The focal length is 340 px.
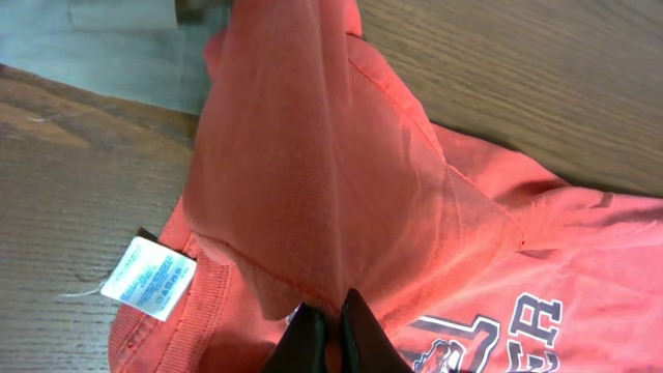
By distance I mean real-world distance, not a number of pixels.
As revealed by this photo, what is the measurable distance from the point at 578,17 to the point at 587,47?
0.027 metres

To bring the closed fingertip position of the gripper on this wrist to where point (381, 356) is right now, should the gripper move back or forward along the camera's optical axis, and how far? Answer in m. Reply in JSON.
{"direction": "back", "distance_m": 0.037}

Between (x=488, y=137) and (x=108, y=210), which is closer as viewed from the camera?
(x=108, y=210)

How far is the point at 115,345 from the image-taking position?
0.567 ft

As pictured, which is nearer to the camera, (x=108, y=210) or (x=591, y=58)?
(x=108, y=210)

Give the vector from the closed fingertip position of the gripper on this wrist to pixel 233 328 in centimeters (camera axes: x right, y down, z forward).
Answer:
(-5.5, 4.6, 9.2)

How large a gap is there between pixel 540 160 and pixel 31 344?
1.147 ft

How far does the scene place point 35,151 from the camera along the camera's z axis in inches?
6.41

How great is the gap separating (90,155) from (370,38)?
178 millimetres

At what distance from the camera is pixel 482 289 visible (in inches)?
9.71

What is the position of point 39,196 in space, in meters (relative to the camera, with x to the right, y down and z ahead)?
(-0.144, 0.004, 0.163)

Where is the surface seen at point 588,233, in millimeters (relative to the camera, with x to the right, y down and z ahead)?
(212, 38, 276)

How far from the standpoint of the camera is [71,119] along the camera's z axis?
0.168 meters

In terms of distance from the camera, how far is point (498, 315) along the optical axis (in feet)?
0.829

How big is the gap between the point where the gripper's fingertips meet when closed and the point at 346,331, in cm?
2.5

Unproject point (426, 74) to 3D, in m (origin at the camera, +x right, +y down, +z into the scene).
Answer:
(0.066, -0.080, 0.238)

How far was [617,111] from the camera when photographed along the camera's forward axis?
0.304 m

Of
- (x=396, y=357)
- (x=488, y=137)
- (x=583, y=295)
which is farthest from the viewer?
(x=583, y=295)

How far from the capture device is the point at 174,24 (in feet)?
0.439

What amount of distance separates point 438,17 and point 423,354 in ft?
0.782

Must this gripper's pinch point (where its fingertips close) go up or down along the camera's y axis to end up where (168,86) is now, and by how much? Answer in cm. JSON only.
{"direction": "up", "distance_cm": 8.3}

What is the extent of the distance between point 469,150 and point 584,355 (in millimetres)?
209

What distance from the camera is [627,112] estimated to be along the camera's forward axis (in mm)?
309

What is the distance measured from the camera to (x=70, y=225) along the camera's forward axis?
16.8cm

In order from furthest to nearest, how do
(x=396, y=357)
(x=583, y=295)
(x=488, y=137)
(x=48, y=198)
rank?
1. (x=583, y=295)
2. (x=488, y=137)
3. (x=48, y=198)
4. (x=396, y=357)

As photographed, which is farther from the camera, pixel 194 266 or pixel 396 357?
pixel 194 266

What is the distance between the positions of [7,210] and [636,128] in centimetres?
47.2
